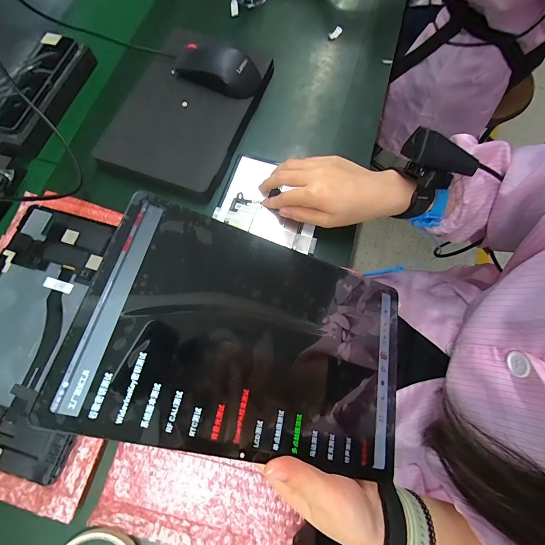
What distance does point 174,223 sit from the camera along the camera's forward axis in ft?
0.766

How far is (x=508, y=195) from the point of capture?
1.031 ft

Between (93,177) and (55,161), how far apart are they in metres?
0.071

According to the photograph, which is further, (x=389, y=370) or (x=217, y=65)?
(x=217, y=65)

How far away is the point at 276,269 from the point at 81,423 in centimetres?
16.5

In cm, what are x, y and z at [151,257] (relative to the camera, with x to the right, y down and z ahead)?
(-8.7, -1.1, 21.9)

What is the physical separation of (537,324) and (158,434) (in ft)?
0.953

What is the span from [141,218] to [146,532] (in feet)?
0.880

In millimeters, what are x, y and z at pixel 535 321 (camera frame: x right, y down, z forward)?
(209, 39, 241)

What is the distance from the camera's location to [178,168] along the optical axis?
14.46 inches

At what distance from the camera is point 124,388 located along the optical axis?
18.8cm

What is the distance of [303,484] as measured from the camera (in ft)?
0.652

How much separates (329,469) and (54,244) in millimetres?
356

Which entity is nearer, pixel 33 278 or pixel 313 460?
pixel 313 460

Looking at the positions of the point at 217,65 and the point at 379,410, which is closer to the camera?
the point at 379,410

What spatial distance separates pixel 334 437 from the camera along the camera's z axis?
230 mm

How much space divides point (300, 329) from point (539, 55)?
954mm

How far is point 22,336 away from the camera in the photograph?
1.023ft

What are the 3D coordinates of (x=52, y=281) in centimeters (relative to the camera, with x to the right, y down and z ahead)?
(-23.7, 0.9, 32.7)

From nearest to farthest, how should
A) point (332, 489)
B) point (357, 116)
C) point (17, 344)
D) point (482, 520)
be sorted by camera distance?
point (332, 489) → point (482, 520) → point (17, 344) → point (357, 116)

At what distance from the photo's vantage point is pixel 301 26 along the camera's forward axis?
0.501 metres

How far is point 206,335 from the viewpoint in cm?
21.6

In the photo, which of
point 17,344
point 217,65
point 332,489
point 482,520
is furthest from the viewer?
point 217,65
